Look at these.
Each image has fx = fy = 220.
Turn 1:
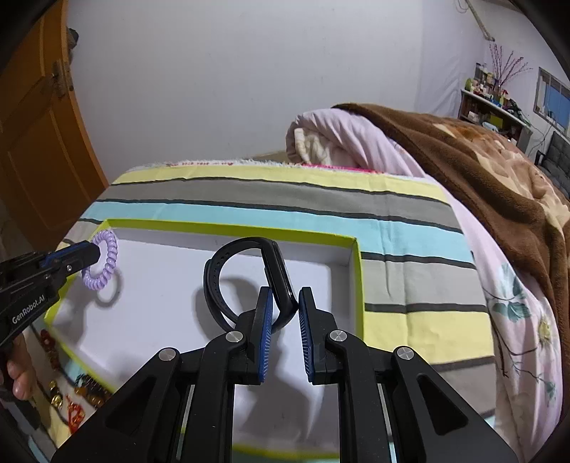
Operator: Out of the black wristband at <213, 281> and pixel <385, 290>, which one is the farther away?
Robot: pixel <385, 290>
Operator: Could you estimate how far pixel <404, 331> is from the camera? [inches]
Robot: 5.4
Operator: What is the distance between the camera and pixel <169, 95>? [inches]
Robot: 32.9
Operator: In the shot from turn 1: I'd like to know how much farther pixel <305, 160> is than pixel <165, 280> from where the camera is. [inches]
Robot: 13.7
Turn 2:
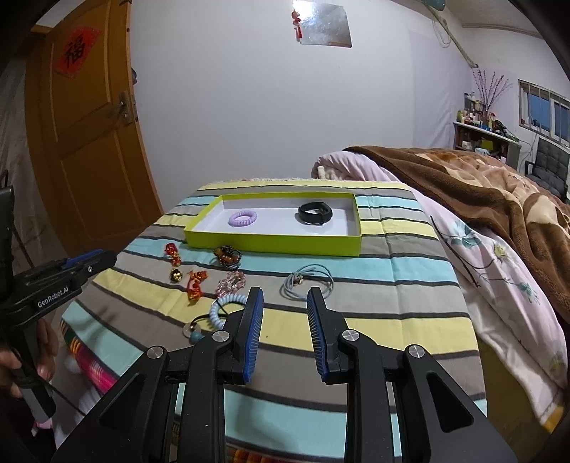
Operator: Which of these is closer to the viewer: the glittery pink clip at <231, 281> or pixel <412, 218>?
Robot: glittery pink clip at <231, 281>
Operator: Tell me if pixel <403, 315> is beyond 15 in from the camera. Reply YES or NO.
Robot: NO.
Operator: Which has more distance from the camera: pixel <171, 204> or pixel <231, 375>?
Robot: pixel <171, 204>
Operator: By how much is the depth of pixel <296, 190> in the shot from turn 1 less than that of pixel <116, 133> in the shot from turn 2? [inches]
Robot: 20.8
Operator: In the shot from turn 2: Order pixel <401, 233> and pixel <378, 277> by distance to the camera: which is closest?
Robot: pixel <378, 277>
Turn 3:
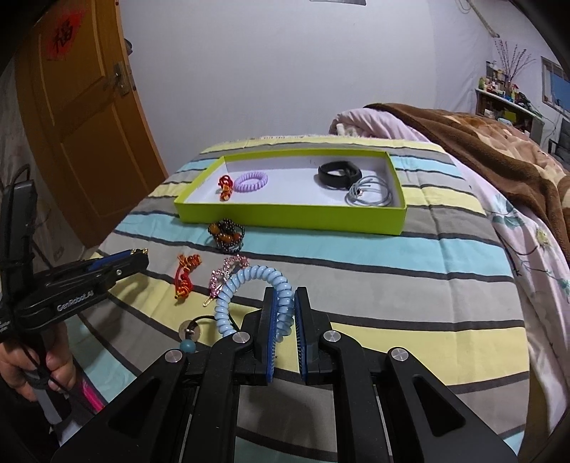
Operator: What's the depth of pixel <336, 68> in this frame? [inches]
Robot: 40.7
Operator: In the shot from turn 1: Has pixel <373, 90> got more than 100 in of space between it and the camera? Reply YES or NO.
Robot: NO.
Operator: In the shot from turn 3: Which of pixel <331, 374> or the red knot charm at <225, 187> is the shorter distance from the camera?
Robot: pixel <331, 374>
